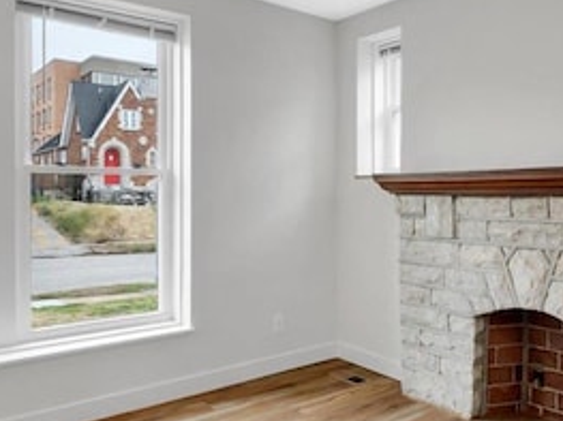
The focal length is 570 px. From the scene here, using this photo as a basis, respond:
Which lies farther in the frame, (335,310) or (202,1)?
(335,310)

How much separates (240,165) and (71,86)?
43.2 inches

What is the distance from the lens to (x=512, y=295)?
112 inches

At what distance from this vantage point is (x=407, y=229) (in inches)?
137

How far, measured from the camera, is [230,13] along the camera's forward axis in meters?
3.80

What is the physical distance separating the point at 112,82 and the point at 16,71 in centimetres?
53

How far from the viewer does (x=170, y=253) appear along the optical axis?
3789 mm

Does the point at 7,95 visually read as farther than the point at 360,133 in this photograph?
No

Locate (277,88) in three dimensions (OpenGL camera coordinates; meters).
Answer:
(0.00, 0.86, -4.03)

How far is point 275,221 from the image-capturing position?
160 inches

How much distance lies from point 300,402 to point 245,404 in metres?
0.33

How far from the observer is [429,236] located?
3336 millimetres

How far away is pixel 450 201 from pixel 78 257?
85.4 inches

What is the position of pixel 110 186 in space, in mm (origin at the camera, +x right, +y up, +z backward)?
(-985, 147, -3594)

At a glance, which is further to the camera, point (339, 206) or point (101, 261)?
point (339, 206)

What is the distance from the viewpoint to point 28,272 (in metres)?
3.31

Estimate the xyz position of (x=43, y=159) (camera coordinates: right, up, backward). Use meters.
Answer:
(-1.26, 0.29, -3.35)

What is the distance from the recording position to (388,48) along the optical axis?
4056 millimetres

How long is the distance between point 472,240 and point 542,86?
3.03ft

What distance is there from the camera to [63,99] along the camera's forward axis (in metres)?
3.41

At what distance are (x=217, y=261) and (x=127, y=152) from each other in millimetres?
877
